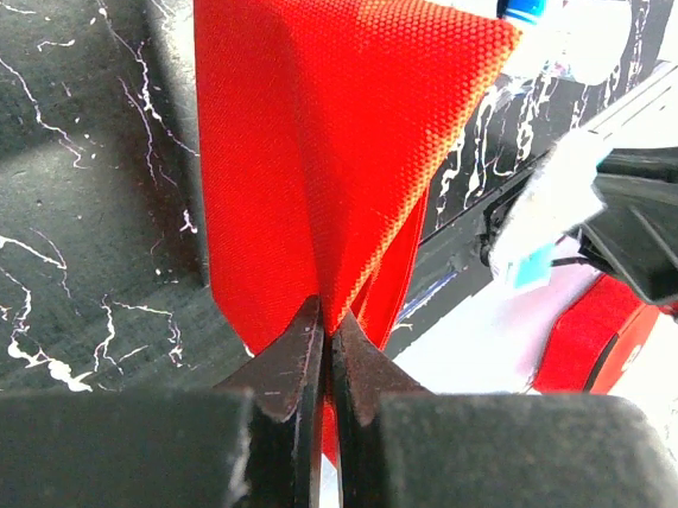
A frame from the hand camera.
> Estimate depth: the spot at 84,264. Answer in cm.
22.1
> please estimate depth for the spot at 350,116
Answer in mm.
97
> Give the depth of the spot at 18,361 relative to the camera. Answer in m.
0.223
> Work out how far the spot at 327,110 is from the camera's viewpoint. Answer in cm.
10.1
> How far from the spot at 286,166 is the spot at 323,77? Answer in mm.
37
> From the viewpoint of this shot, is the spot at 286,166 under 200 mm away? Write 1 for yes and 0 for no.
1
